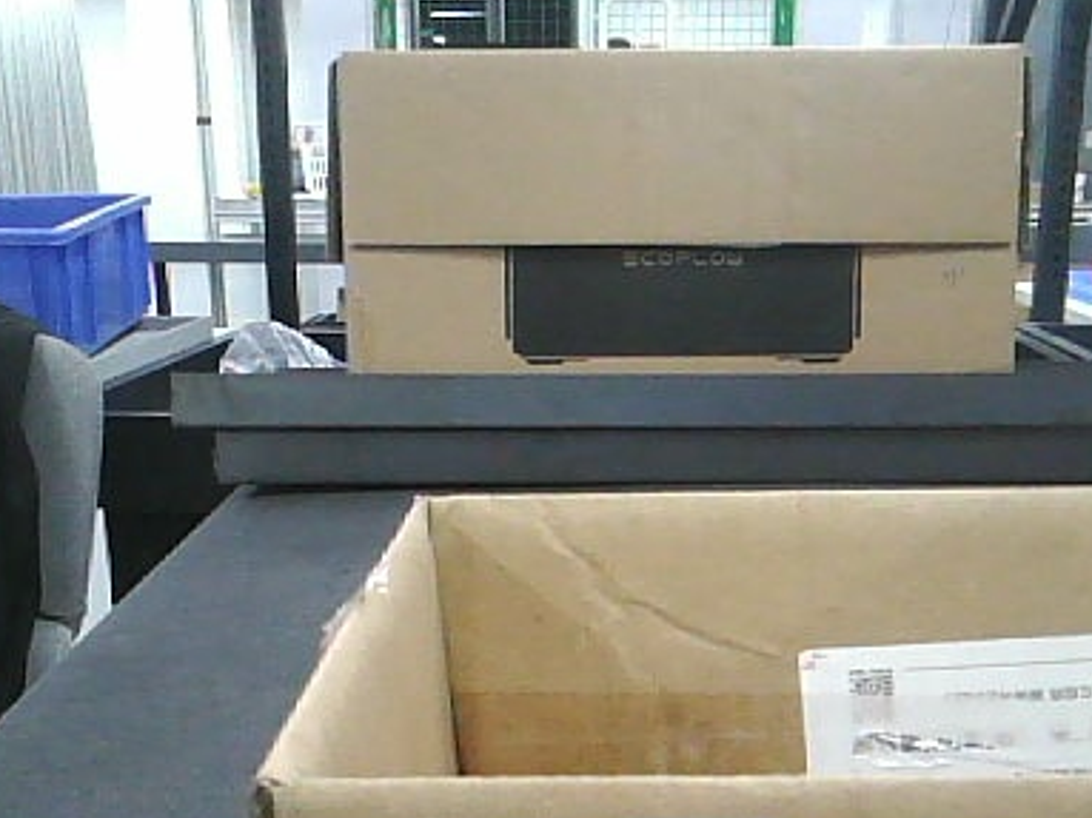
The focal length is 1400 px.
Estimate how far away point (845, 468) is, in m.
0.99
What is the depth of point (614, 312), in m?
0.99
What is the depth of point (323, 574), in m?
0.81
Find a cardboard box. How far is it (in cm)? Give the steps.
Location: (742, 209)
Endpoints: (344, 214), (1020, 207)
Apparent size = sqrt((1020 - 344)^2 + (214 - 207)^2) = 676 px
True size ≈ 47.0 cm
Depth = focal length * true size / apparent size = 1400 * 47.0 / 676 = 97.3 cm
